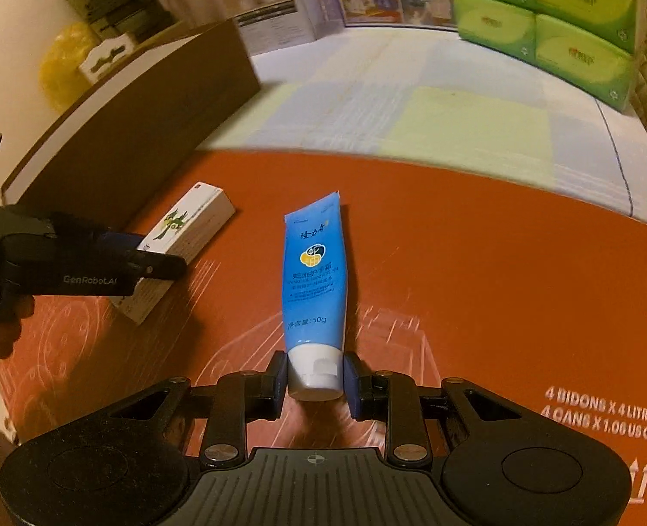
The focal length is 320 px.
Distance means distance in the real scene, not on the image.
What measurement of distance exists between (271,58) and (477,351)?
0.544 meters

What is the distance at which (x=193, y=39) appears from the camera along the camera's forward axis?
11.20 inches

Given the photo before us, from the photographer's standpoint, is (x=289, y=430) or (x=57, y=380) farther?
(x=57, y=380)

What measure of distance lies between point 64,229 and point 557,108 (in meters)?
0.480

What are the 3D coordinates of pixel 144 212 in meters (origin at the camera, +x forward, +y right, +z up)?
(0.317, -0.198, 0.059)

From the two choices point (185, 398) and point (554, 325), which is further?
point (554, 325)

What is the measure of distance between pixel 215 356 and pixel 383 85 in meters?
0.335

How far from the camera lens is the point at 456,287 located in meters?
0.186

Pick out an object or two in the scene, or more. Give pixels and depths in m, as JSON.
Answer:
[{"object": "brown cardboard wall", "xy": [143, 126], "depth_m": 0.287}, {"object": "white box", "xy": [186, 238], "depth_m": 0.241}]

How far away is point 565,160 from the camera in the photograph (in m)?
0.217

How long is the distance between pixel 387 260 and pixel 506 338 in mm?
91

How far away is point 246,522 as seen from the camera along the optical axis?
0.121ft

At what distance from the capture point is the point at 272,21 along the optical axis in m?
0.445

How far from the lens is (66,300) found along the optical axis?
276 mm

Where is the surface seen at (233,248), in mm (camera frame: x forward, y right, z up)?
(249, -71, 12)

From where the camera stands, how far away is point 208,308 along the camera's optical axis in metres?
0.223

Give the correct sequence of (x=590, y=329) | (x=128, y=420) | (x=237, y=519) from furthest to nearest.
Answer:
(x=590, y=329) > (x=128, y=420) > (x=237, y=519)

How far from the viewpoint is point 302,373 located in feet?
0.438
